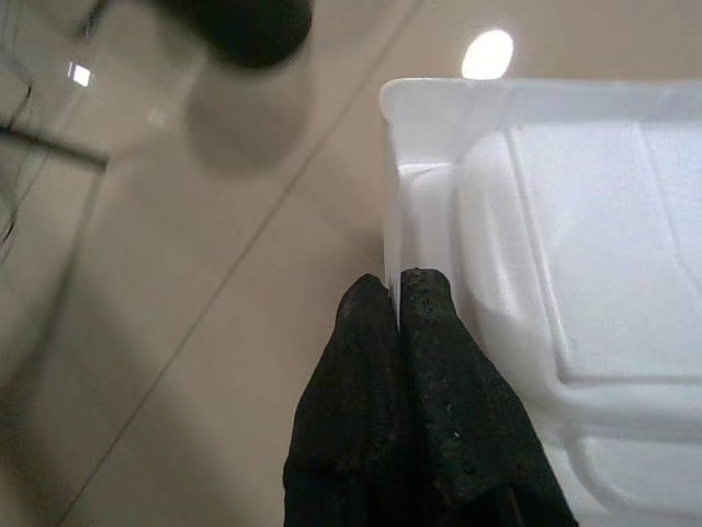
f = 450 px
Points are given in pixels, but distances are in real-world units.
Pixel (239, 114) and pixel (423, 301) sit about 88.8 cm from each other.
From where the picture was taken, pixel (353, 70) is about 81.8 cm away.
As far as I can tell, pixel (239, 114) is 87.8 cm from the camera.
Between pixel (27, 385) and pixel (194, 302), the greater distance from the camera belongs to pixel (27, 385).
Looking through the camera, pixel (258, 315) is about 83.6 cm away.
